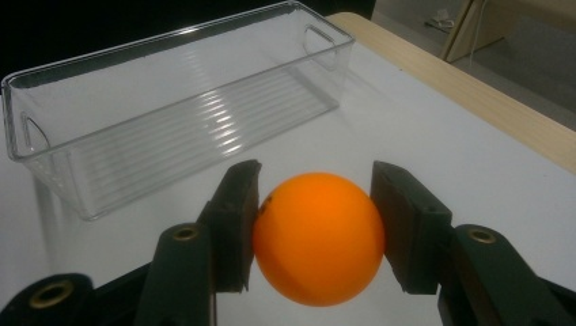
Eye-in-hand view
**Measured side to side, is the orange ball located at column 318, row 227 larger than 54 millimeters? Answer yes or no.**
no

